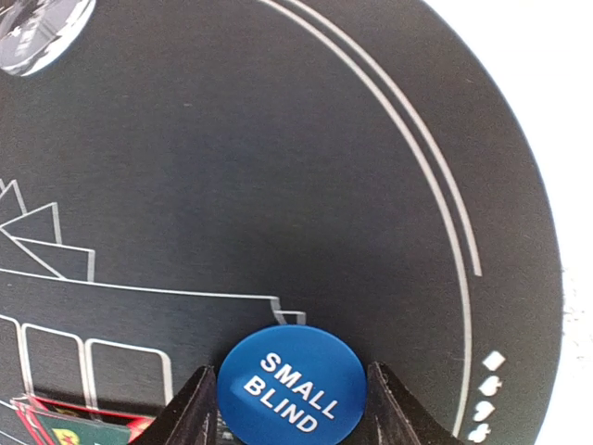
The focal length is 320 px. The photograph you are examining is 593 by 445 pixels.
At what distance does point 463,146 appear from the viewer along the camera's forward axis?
0.100 meters

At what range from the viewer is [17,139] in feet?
0.324

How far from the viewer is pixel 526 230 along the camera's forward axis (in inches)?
3.86

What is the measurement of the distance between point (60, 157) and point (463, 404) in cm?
17.7

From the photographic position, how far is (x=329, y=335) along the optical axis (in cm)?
9.2

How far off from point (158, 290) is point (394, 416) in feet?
0.257

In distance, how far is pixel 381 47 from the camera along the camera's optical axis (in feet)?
0.335

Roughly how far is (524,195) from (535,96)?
0.159ft

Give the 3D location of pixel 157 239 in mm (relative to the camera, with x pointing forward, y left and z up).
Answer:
(97, 42, -6)

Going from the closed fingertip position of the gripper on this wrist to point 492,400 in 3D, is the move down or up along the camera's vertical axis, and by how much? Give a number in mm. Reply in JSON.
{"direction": "down", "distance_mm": 18}

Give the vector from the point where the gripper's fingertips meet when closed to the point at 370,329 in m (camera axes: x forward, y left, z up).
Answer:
(0.002, -0.024, 0.017)

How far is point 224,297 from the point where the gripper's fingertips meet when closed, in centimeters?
3.5

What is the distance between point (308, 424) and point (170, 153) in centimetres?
9.8

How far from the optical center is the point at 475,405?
93 mm

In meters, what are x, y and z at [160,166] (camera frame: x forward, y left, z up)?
(0.098, 0.042, 0.018)

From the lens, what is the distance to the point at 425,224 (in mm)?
98

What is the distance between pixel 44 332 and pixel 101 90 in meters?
0.096

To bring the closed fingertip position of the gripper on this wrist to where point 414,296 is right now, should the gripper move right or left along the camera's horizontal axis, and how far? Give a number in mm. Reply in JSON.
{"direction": "right", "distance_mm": 39}

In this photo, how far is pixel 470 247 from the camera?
0.320ft

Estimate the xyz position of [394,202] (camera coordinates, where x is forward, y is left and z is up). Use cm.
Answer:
(9.8, -3.3, 0.6)

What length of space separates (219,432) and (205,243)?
0.216 feet

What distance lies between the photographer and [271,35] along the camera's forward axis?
10.2 cm
